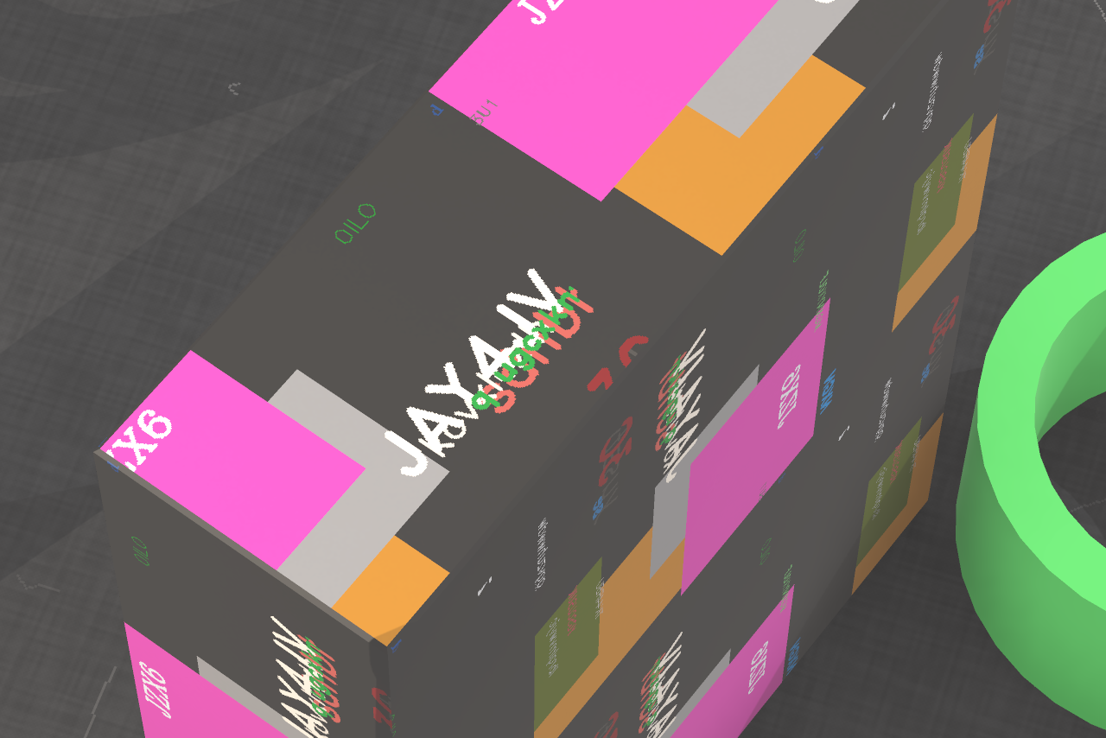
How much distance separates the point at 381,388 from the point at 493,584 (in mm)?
35

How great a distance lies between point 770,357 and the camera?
0.716m

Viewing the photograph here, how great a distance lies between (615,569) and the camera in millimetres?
707

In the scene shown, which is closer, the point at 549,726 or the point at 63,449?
the point at 549,726

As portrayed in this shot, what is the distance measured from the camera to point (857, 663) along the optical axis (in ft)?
2.835

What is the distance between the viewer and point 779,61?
680mm

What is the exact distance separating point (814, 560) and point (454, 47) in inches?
6.82

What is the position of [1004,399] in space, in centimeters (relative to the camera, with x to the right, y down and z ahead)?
(9.0, 0.6, 84.0)

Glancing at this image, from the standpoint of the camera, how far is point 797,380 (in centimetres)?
74.0

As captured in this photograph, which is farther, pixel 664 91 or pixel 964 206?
pixel 964 206

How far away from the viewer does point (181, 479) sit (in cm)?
64.1

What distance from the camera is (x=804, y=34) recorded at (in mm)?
683

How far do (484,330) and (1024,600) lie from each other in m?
0.219

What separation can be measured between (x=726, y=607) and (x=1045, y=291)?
4.40 inches

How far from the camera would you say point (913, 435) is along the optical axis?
0.839m

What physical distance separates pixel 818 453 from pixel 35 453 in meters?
0.190

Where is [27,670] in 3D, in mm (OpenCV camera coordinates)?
(-108, 62, 862)

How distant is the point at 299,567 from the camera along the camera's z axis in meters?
0.634

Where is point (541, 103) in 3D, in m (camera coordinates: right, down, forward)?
(-0.002, -0.043, 0.676)

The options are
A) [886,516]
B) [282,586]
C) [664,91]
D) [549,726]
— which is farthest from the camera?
[886,516]

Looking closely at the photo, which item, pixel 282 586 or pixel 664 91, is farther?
pixel 664 91

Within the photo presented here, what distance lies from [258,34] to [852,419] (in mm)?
212

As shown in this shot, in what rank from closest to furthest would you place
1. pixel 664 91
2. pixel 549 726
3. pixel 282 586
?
1. pixel 282 586
2. pixel 664 91
3. pixel 549 726
